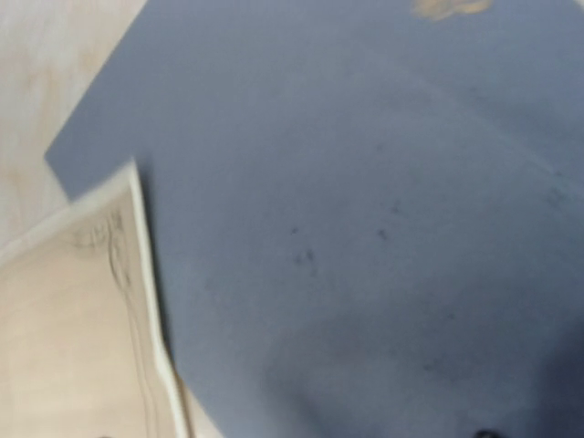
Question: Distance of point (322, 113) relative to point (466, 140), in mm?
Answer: ~43mm.

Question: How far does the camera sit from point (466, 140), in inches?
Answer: ~4.4in.

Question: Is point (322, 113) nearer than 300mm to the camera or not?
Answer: Yes.

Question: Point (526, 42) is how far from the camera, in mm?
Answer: ~108mm.

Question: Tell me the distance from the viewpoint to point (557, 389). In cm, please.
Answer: ~8.9cm.

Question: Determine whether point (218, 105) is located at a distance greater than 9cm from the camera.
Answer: Yes.

